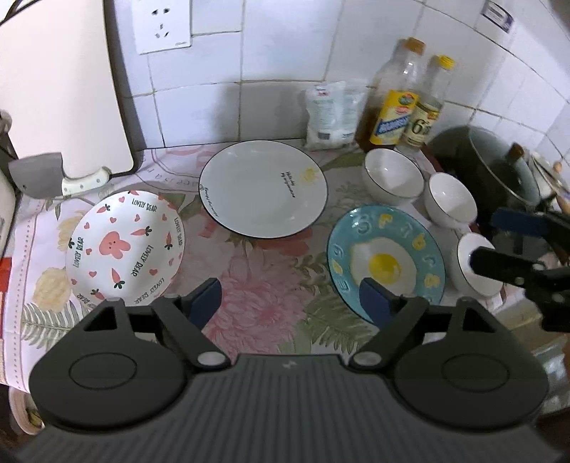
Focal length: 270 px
Prompt: Give a pixel on the white bag, and its distance along the optical axis in centimeters.
Response: (333, 114), 44.5 cm

Prompt: From where this photo was taken, how far away is the white black-rimmed plate?
Response: 42.0 cm

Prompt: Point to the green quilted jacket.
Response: no green quilted jacket in view

